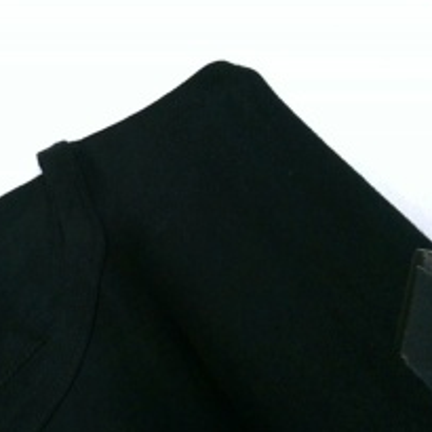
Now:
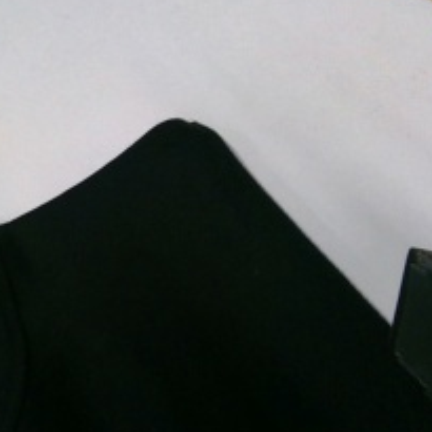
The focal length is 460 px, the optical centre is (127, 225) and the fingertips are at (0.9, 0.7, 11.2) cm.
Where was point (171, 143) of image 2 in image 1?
[219, 80]
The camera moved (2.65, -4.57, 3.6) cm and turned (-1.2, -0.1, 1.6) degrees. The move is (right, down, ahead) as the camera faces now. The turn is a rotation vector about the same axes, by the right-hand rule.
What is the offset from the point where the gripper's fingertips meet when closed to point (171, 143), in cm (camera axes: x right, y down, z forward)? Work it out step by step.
In image 1: (219, 80)
Lens distortion: small
Corrected for the turn = (219, 80) rotated by (1.2, 0.1, -1.6) degrees = (216, 67)
Parallax in y = 67 - 143 = -76 px
Pixels from centre = 67 - 225 = -158 px
Depth = (focal length · move down - pixels from centre · move ahead) / parallax = (460 · (-4.57) - (-158) · 3.6) / (-76) = (-2102.2 - (-568.8)) / (-76) = -1533.4 / (-76) = 20.2 cm
Right of the camera = (x - centre x) · depth / focal length = (171 - 127) · 20.2 / 460 = 1.9 cm
Down from the camera = (y - centre y) · depth / focal length = (143 - 225) · 20.2 / 460 = -3.6 cm
From the fingertips = (right, down, depth) - fingertips = (1.9, -3.6, 20.2) - (0.9, 0.7, 11.2) = (1.0, -4.3, 9.0) cm
Between the fingers? no
